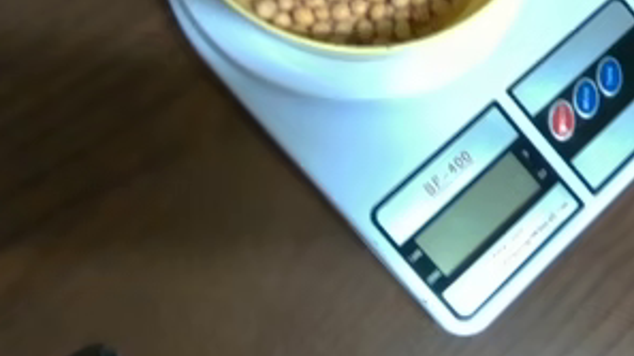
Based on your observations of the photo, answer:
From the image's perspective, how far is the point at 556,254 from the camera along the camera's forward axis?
26.2 cm

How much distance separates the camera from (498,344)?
27.0 centimetres

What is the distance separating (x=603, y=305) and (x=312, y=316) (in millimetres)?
117

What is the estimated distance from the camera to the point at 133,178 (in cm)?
28.6

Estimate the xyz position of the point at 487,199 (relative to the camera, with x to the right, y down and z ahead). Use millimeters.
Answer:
(66, 8, 261)

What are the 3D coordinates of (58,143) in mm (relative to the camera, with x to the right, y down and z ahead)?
(-97, -14, 289)

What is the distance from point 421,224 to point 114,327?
119 millimetres

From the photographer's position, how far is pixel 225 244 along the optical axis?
28.0 cm

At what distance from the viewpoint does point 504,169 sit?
262 mm

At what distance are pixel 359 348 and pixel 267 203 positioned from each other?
6.7 cm

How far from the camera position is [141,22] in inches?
11.70

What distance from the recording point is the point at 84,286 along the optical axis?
0.279m

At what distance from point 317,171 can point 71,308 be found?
4.07 inches

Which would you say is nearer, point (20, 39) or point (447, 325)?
point (447, 325)

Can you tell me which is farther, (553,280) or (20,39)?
(20,39)

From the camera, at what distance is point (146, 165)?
0.286 m

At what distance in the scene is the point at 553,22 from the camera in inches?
10.63

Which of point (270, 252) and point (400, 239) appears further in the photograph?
point (270, 252)

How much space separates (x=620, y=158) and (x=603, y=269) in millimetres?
47

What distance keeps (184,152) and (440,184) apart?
102mm

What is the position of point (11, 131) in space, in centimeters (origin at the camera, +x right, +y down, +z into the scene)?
(-11.5, -1.9, 29.0)
